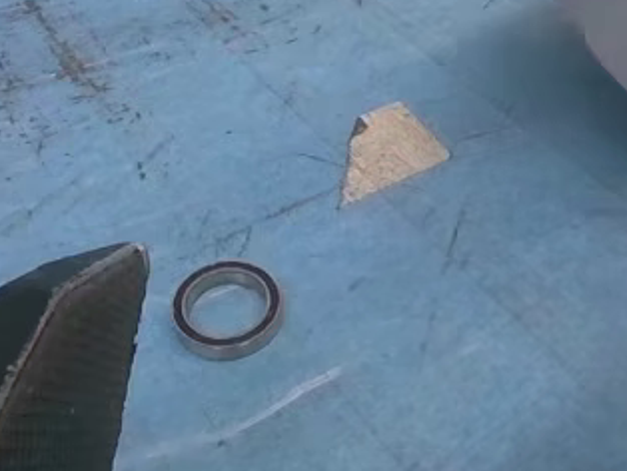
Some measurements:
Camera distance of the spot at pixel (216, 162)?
17.9 cm.
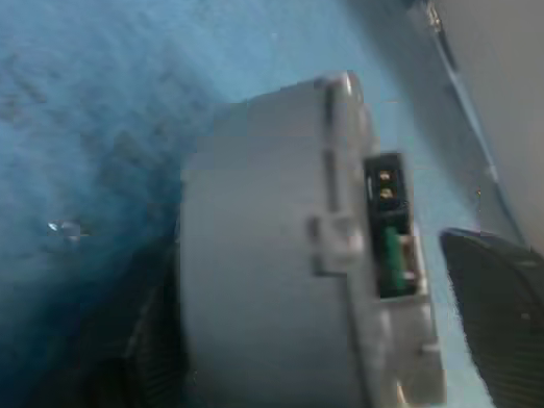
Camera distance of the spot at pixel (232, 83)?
13.8 cm.
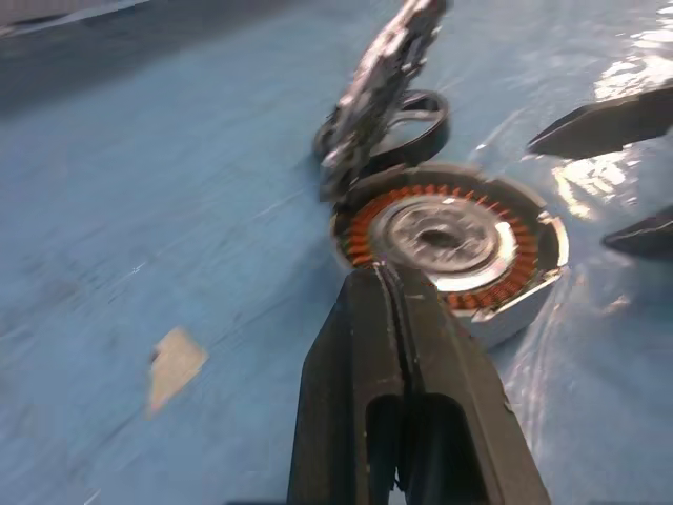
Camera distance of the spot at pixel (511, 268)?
16.2 cm.
